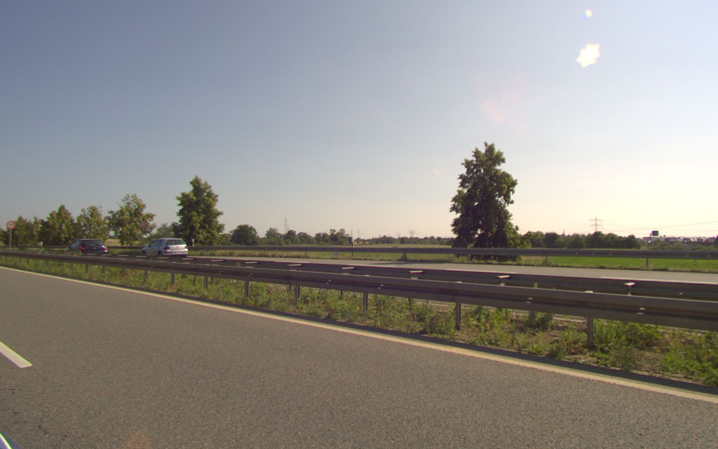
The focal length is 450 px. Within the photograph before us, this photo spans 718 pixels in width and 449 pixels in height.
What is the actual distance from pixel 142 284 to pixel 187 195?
3062 cm

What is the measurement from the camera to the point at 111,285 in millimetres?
14563

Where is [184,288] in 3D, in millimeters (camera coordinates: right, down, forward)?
(-4977, 1791, 13193)

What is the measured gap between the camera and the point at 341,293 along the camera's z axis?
10077 millimetres

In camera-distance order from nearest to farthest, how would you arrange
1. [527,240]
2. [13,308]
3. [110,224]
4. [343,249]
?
[13,308], [527,240], [343,249], [110,224]

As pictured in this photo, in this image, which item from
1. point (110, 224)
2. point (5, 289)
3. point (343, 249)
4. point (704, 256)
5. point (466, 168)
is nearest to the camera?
point (5, 289)

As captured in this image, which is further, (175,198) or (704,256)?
(175,198)

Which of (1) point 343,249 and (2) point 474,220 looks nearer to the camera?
(2) point 474,220

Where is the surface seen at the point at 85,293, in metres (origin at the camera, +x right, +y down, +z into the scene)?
(-7.36, 1.81, 12.49)

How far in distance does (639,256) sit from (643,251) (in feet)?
0.79

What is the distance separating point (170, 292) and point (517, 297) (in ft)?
31.5

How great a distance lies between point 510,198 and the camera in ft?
85.8

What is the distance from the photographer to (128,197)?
55433 mm

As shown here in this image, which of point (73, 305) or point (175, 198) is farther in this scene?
point (175, 198)

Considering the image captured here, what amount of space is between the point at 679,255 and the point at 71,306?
19.7 meters

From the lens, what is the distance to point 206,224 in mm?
45217

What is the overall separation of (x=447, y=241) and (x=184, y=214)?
27.4 metres

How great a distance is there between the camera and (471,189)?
26072mm

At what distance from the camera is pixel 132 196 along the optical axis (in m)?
56.0

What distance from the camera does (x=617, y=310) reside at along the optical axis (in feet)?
17.3

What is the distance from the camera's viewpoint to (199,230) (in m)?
45.0

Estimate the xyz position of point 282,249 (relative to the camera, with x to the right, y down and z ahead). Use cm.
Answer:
(-527, 166, 3188)

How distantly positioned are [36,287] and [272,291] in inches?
367
